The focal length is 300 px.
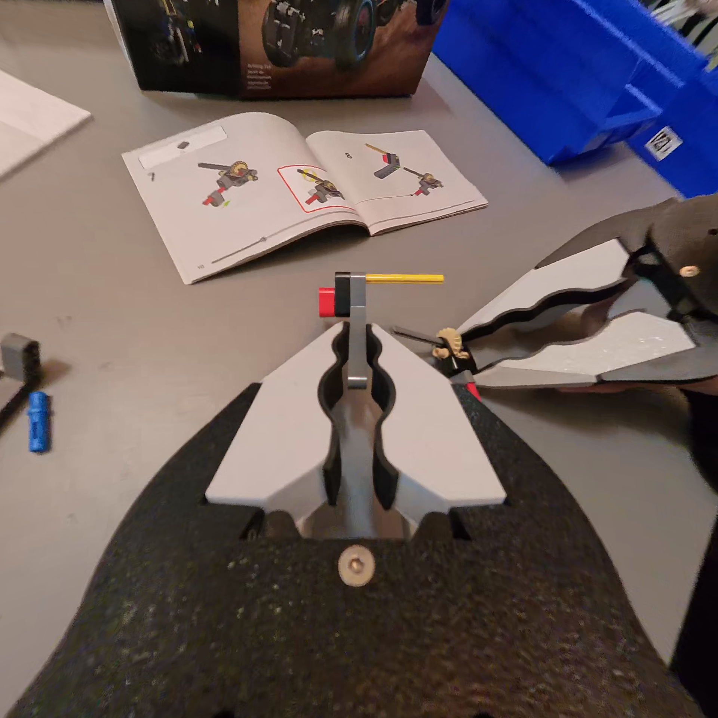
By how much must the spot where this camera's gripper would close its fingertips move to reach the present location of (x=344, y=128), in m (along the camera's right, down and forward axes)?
(-0.012, -0.189, 0.114)

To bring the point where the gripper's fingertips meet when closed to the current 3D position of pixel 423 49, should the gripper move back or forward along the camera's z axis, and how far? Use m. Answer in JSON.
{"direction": "forward", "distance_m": 0.130}

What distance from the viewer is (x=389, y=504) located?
7.7 cm

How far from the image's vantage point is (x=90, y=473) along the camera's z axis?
12.1cm

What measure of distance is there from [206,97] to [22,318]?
0.21 m

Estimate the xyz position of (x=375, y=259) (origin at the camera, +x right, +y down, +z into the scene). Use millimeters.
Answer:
(12, -70, 213)

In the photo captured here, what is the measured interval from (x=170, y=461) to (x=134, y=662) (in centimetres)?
3.9

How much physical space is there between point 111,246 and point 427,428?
189mm

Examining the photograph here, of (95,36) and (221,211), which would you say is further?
(95,36)

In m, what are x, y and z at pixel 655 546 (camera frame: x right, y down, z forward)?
(0.180, 0.113, 0.182)

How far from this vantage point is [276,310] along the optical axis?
0.17m

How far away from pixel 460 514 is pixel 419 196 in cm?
25.9

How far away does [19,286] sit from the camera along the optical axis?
14.1cm

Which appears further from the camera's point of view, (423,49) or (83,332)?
(423,49)

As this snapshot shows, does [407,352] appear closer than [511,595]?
No

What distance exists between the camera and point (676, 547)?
0.609ft

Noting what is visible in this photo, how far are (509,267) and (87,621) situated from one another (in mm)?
292

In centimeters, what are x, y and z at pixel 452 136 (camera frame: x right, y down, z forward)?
(9.8, -23.3, 31.5)

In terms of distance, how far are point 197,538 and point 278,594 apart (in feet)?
0.07

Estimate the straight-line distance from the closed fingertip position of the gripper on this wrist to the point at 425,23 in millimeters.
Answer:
305

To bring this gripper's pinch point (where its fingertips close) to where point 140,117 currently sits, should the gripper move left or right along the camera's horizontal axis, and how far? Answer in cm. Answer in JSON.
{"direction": "left", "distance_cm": 14.7}

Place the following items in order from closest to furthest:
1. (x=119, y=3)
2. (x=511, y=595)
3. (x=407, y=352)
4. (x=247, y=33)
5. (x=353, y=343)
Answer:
1. (x=511, y=595)
2. (x=407, y=352)
3. (x=353, y=343)
4. (x=119, y=3)
5. (x=247, y=33)

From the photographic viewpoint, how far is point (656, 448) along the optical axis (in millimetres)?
216

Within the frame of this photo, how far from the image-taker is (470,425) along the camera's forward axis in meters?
0.08

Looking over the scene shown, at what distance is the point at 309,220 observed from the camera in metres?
0.18

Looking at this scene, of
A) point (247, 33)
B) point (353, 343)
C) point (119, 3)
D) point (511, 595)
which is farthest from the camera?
point (247, 33)

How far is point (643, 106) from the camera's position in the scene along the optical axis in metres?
0.39
